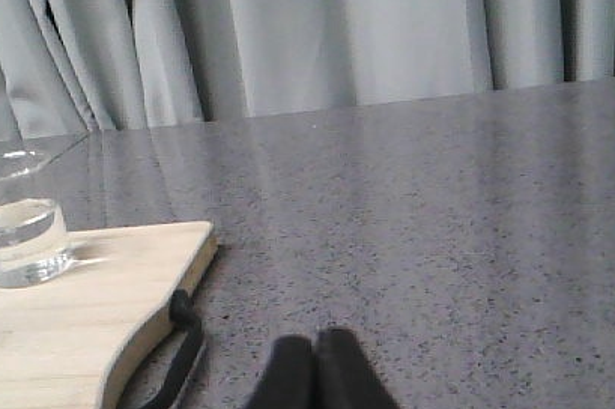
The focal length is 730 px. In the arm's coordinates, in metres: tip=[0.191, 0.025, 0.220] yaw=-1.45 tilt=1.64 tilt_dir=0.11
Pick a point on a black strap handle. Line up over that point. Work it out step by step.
Black strap handle: at (176, 375)
Going straight down, the gripper lands: below the picture
Gap right in the picture ≈ -0.070 m
Gap up in the picture ≈ 0.155 m
Picture right, in the arm's axes = (cos(yaw), sin(yaw)) = (cos(-1.45), sin(-1.45)) = (0.121, -0.993)
Picture up, in the arm's axes = (-sin(yaw), cos(yaw)) = (0.993, 0.121)
Move = gap right × picture right + gap up × picture up = -0.070 × (0.121, -0.993) + 0.155 × (0.993, 0.121) = (0.145, 0.088) m
Goal = tip + move = (0.191, 0.025) + (0.145, 0.088) = (0.336, 0.113) m
Length of the move = √(0.145² + 0.088²) = 0.170 m
Lined up before moving (within 0.02 m)? 0.170 ≥ 0.02, so no
